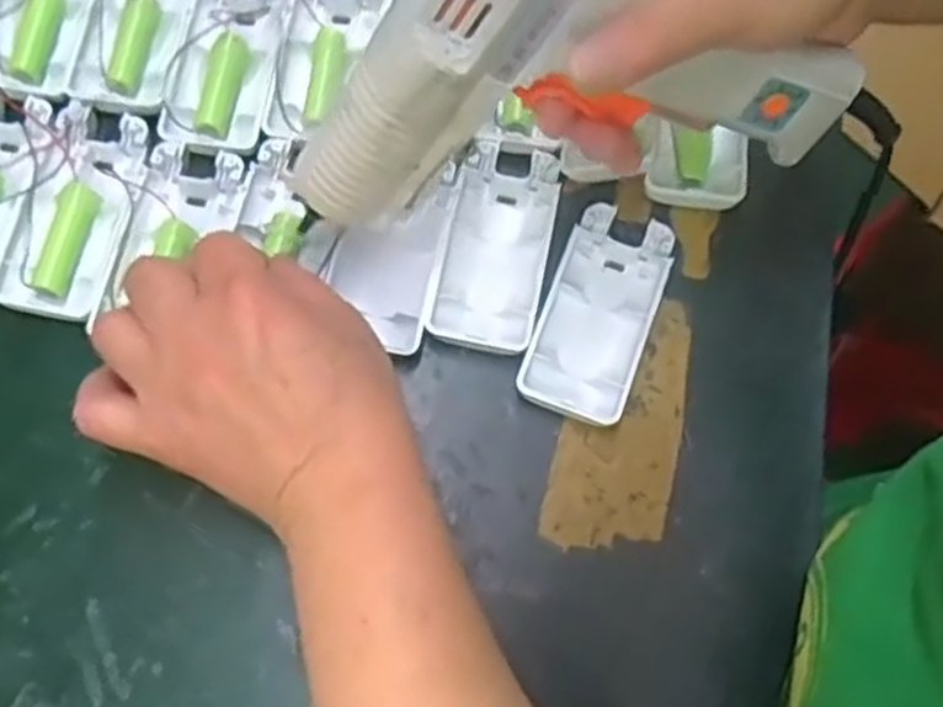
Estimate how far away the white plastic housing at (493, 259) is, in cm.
41.2
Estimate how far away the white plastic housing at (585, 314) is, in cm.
40.7
